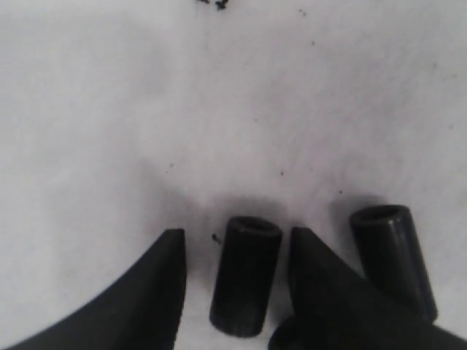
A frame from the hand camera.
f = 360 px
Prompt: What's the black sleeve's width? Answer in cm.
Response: Around 1.7 cm.

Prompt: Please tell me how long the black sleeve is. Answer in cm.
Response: Around 3.5 cm.

